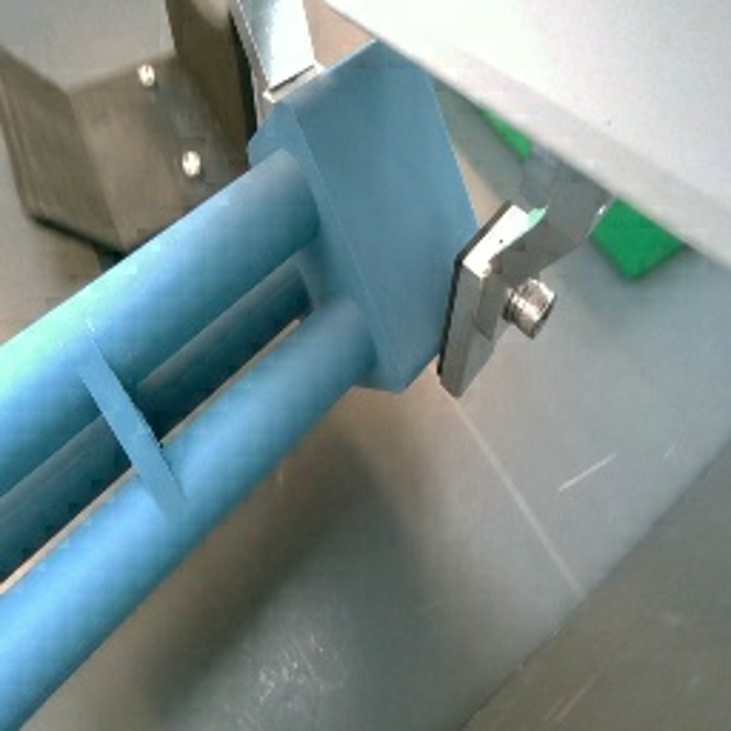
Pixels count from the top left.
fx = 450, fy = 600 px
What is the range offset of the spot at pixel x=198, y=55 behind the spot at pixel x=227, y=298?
Approximately 0.127 m.
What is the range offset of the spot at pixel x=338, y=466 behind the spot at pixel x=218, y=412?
Approximately 0.058 m.
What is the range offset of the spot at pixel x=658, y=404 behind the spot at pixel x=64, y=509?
Approximately 0.072 m.
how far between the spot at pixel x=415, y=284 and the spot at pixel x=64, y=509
0.113 m
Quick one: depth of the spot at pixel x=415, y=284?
Approximately 0.139 m.
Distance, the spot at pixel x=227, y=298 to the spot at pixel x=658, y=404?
Close to 0.188 m.
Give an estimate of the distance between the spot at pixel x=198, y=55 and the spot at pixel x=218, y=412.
It's about 0.195 m.
